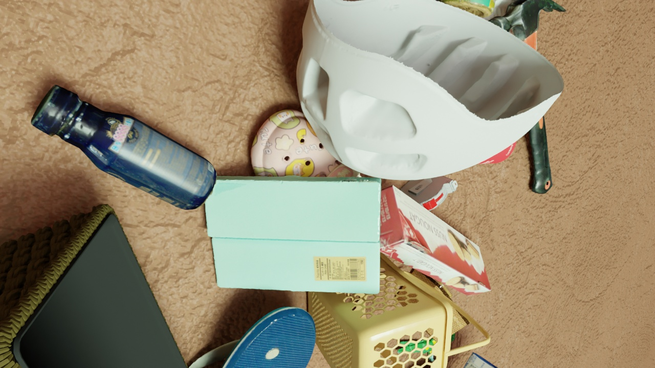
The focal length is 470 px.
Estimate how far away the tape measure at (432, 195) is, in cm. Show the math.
Edge pixels: (400, 189), (456, 189)
Physical size: about 7.6 cm
Apparent size = 456 - 400 = 56 px
Depth = focal length * physical size / apparent size = 470 * 7.6 / 56 = 63.8 cm
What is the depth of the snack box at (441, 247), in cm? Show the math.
Edge pixels: (380, 211), (489, 290)
Physical size: about 17.7 cm
Apparent size = sqrt((489 - 380)^2 + (290 - 211)^2) = 135 px
Depth = focal length * physical size / apparent size = 470 * 17.7 / 135 = 61.6 cm
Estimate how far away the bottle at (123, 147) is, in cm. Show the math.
Edge pixels: (38, 105), (211, 191)
Physical size: about 17.7 cm
Apparent size = sqrt((211 - 38)^2 + (191 - 105)^2) = 193 px
Depth = focal length * physical size / apparent size = 470 * 17.7 / 193 = 43.1 cm
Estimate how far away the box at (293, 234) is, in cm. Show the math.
Edge pixels: (206, 230), (380, 233)
Physical size: about 18.6 cm
Apparent size = sqrt((380 - 206)^2 + (233 - 230)^2) = 174 px
Depth = focal length * physical size / apparent size = 470 * 18.6 / 174 = 50.2 cm
